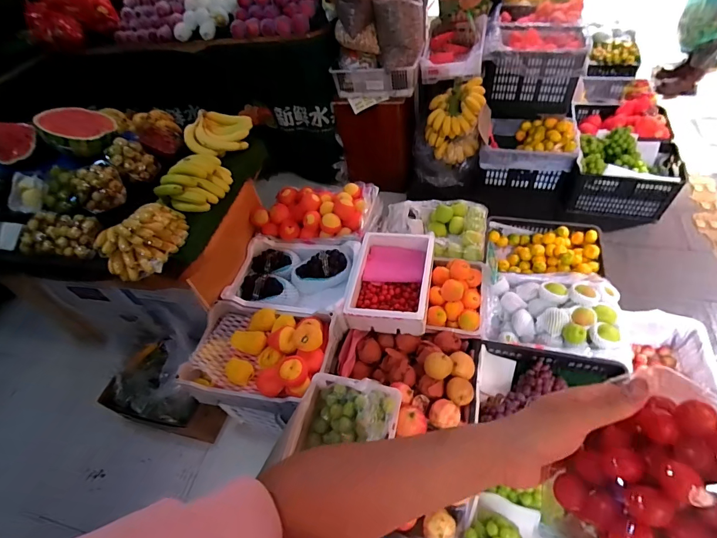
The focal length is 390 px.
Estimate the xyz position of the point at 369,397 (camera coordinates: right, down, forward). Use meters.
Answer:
(0.032, 0.387, 1.162)

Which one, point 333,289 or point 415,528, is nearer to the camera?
point 415,528

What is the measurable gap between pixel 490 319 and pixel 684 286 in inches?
44.13

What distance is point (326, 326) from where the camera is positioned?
58.07 inches

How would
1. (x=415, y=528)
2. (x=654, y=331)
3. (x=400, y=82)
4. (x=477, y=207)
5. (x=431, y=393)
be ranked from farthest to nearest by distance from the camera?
(x=400, y=82) → (x=477, y=207) → (x=654, y=331) → (x=431, y=393) → (x=415, y=528)

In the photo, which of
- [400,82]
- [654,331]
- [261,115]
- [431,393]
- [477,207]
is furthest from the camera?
[261,115]

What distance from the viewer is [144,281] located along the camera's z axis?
48.31 inches

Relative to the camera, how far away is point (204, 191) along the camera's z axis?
52.72 inches

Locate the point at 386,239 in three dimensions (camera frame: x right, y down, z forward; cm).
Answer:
(12.4, -12.8, 169.7)

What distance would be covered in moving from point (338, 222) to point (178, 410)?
1065mm

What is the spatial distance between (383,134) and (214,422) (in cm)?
179.5

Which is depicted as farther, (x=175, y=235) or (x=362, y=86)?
(x=362, y=86)

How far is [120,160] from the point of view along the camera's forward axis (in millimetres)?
1287

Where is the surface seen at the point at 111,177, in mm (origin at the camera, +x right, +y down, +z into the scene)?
(-807, -298, 1259)

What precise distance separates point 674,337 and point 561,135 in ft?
3.87

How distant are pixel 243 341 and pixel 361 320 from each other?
1.509ft

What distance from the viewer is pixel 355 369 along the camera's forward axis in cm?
145.6

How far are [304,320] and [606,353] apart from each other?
108.6 cm

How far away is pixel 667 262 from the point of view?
1.97 m

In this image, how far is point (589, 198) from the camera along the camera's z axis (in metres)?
2.09

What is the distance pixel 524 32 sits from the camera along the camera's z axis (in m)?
2.28

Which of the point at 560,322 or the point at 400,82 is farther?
the point at 400,82

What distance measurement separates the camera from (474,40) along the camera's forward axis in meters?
2.29
